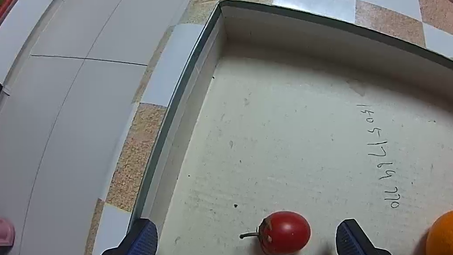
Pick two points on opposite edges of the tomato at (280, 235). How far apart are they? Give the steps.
Physical size ≈ 2.4 cm
Edges: (261, 249), (305, 218)
Size in the image = √((305 - 261)² + (249 - 218)²) = 54 px
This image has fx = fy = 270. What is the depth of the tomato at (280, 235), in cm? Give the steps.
Distance = focal length · physical size / size in the image = 270 · 2.4 / 54 = 12.0 cm
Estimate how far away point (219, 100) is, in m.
0.157
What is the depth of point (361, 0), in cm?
18.4
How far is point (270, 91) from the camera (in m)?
0.156
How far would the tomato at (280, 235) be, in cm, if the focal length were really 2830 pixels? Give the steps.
Distance = focal length · physical size / size in the image = 2830 · 2.4 / 54 = 125.8 cm
